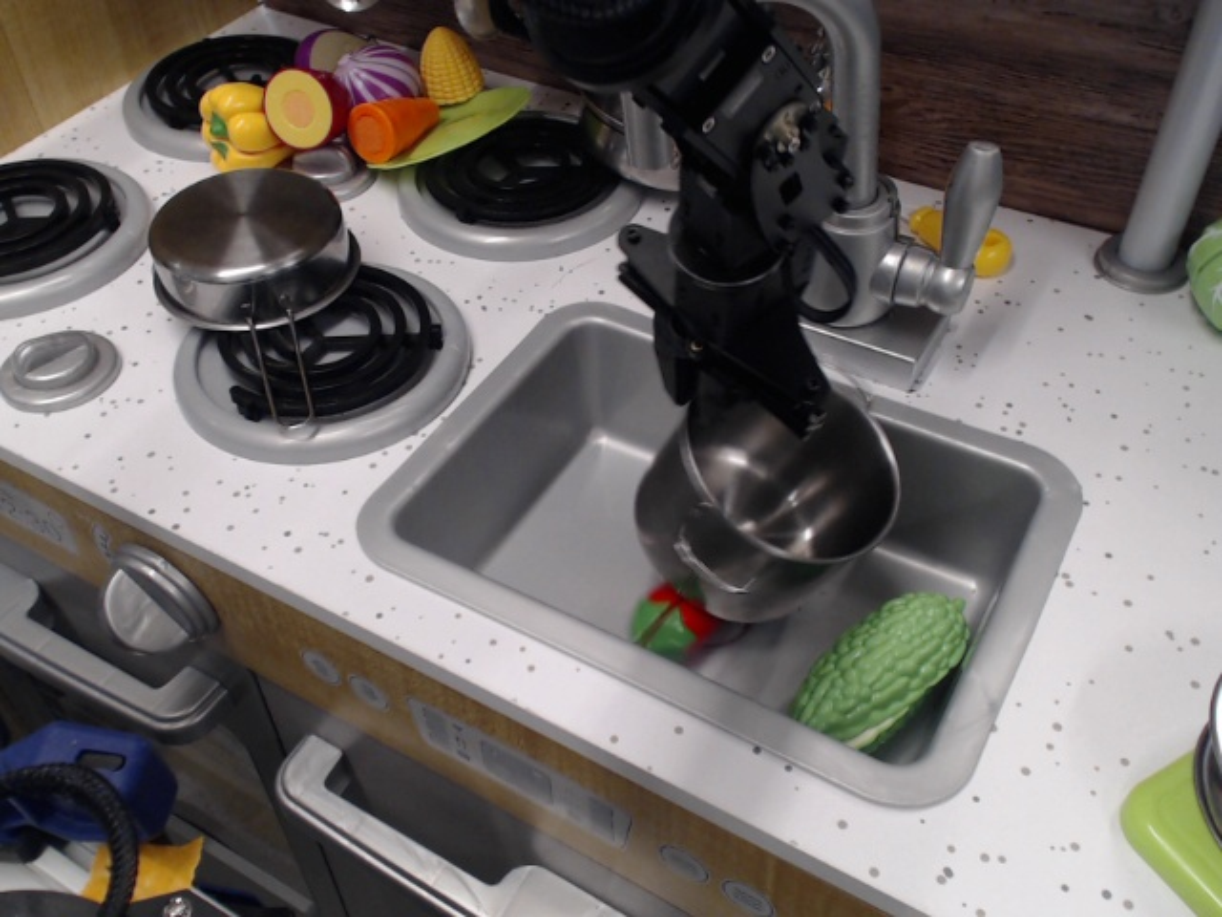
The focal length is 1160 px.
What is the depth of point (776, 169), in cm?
32.2
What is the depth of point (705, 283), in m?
0.375
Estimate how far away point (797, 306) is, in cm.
42.1
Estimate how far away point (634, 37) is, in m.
0.239
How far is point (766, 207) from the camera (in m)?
0.335
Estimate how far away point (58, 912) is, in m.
0.264
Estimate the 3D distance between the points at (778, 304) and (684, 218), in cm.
5.9
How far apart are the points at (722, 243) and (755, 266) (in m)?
0.016
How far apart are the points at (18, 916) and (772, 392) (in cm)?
28.3
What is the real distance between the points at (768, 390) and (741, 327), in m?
0.031
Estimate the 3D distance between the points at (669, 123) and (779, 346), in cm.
9.9
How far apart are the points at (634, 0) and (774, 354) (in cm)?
19.4
